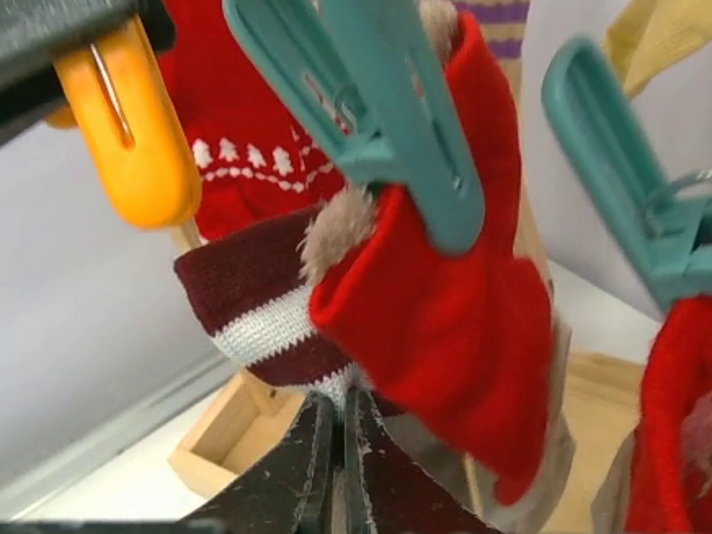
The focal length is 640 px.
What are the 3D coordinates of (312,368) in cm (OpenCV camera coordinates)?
(-0.9, 2.2, 13.5)

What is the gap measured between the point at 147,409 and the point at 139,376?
48mm

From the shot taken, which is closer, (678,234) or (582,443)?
(678,234)

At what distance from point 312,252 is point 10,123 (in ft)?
0.197

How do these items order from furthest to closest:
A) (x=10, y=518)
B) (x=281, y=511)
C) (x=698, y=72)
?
1. (x=10, y=518)
2. (x=698, y=72)
3. (x=281, y=511)

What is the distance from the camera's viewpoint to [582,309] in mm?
633

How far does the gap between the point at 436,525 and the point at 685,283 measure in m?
0.047

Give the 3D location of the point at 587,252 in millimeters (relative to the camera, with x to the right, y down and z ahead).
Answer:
(235, -14, 653)

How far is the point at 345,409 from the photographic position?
0.412ft

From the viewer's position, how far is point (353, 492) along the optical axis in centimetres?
8.7

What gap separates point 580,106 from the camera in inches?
3.30

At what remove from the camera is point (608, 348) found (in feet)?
1.931

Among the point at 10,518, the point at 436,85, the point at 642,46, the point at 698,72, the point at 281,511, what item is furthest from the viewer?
the point at 10,518

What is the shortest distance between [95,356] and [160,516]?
18.7 centimetres

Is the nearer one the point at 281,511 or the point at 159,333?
the point at 281,511

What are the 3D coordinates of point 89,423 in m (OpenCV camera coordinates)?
(-0.288, 0.169, 0.677)

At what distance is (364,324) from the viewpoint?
0.374 ft

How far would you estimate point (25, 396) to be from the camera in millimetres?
634

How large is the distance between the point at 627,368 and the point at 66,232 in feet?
1.675

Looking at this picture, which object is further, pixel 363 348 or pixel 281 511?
pixel 363 348

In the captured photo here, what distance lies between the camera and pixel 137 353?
2.265 feet

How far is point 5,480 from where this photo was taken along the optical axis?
0.636m
